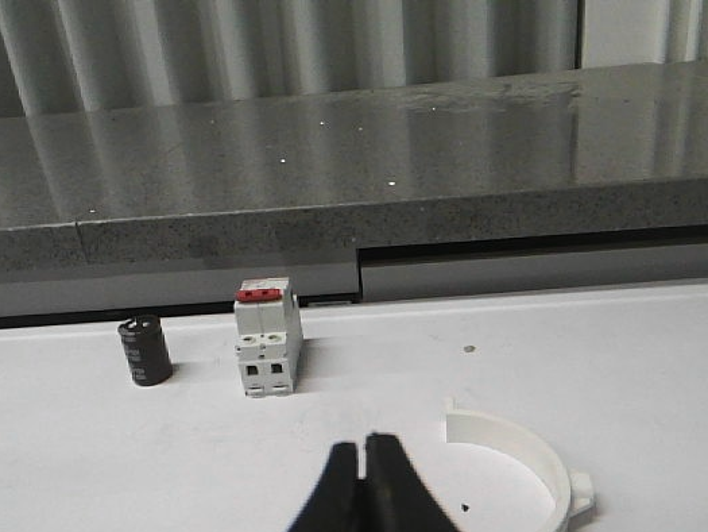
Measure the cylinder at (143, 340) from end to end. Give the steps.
Real size: about 5.2 cm
Edge pixels: (136, 316), (156, 382)
Size in the image = sqrt((156 - 136)^2 + (382 - 316)^2) = 69 px
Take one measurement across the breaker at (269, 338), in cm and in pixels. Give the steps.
Real size: about 8.3 cm
Edge pixels: (267, 278), (271, 393)
Size in the image = sqrt((271 - 267)^2 + (393 - 278)^2) = 115 px
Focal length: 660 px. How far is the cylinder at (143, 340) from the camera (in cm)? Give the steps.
Distance = focal length * real size / size in the image = 660 * 5.2 / 69 = 49.7 cm
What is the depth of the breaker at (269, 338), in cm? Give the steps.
Distance = focal length * real size / size in the image = 660 * 8.3 / 115 = 47.6 cm
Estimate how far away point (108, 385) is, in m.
0.511
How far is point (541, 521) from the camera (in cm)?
34.9
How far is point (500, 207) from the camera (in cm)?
53.7
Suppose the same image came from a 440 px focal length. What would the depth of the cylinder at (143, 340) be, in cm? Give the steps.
Distance = focal length * real size / size in the image = 440 * 5.2 / 69 = 33.2 cm
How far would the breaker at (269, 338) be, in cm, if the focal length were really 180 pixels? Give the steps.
Distance = focal length * real size / size in the image = 180 * 8.3 / 115 = 13.0 cm
